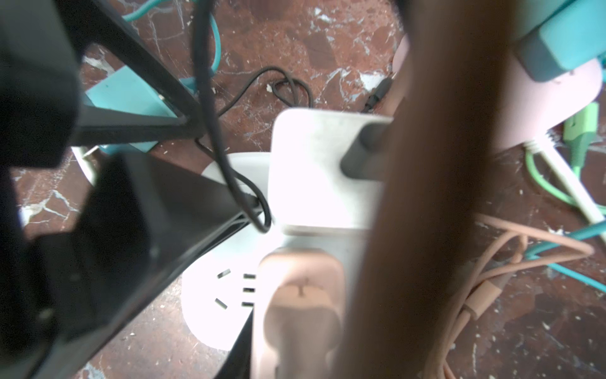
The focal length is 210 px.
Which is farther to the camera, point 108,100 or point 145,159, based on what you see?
point 108,100

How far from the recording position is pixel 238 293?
0.361 feet

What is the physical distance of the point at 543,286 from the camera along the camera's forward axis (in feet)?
0.449

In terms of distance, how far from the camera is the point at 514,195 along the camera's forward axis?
146 mm

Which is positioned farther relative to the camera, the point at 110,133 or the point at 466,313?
the point at 466,313

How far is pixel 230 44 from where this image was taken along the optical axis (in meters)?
0.168

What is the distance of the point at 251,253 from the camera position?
11.3 cm

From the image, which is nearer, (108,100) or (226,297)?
(226,297)

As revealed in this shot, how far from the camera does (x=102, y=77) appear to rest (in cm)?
16.5

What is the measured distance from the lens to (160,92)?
9.7cm

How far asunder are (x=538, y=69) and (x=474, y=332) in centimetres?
15.0

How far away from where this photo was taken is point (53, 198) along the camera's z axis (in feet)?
0.493

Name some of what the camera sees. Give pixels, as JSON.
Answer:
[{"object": "plug", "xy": [298, 305]}]

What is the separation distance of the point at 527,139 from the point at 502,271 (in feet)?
0.241

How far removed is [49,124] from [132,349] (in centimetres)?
15.4

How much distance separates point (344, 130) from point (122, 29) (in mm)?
82

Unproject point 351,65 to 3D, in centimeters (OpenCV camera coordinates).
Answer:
(4.3, -8.9, 16.3)

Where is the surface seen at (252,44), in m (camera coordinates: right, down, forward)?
(-0.033, -0.108, 0.168)
